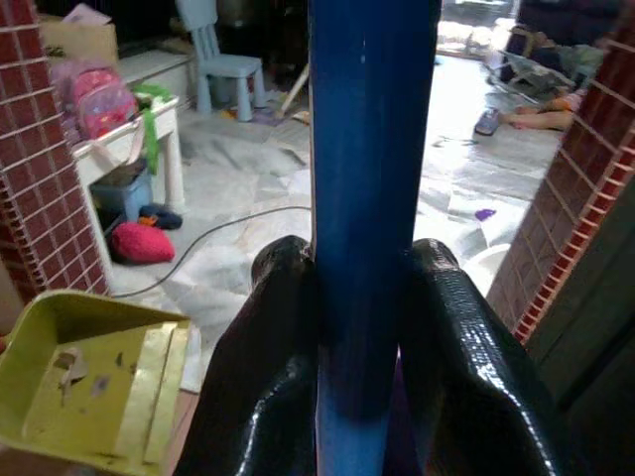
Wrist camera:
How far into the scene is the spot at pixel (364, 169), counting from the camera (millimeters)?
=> 69 millimeters
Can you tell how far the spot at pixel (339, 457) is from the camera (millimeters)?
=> 108 millimeters
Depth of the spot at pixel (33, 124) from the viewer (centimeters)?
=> 73.1 centimeters
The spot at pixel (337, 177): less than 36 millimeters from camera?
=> no
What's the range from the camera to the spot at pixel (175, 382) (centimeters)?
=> 73.4 centimeters
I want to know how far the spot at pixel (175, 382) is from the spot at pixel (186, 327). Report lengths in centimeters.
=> 10.6 centimeters
